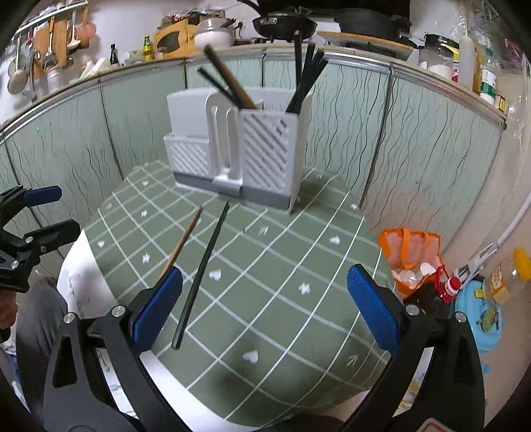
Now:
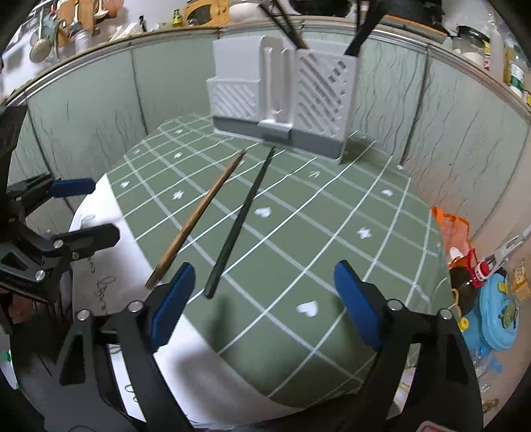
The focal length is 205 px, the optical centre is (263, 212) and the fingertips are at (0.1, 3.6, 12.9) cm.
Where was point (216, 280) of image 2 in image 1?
[181, 335]
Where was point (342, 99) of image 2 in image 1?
[285, 156]
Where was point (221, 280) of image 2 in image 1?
[185, 334]
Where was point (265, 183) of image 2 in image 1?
[218, 244]
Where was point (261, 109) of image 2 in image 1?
[214, 167]
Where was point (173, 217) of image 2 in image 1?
[143, 280]
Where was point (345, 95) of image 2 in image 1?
[288, 153]
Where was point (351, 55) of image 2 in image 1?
[292, 113]
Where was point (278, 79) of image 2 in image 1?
[226, 139]
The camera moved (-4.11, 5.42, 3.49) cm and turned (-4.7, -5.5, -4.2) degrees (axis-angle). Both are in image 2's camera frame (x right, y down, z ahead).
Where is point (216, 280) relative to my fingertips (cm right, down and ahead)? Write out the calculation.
Same point in image 1: (181, 335)
Lens distortion: too large to triangulate
Estimated depth ≈ 16.1 cm
Right of the camera ≈ -3.9 cm
Down from the camera ≈ 5.7 cm
Offset = (right, down, depth) - fingertips = (-3.9, 5.7, 16.1) - (0.1, 3.6, 12.9) = (-4.0, 2.1, 3.2) cm
Between the fingers? no
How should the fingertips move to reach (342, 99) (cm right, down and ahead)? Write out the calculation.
Same point in image 1: (285, 156)
Lens distortion: too large to triangulate
Estimated depth ≈ 22.1 cm
Right of the camera ≈ 10.2 cm
Down from the camera ≈ -14.7 cm
Offset = (right, down, depth) - fingertips = (10.2, -14.7, 22.1) - (0.1, 3.6, 12.9) = (10.1, -18.3, 9.2) cm
Between the fingers? no
